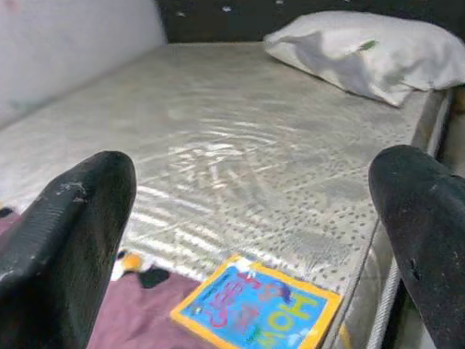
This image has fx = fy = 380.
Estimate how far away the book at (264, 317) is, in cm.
49.8
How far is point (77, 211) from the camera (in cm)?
6.8
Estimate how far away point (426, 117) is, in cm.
87.0
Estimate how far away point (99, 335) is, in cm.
48.8
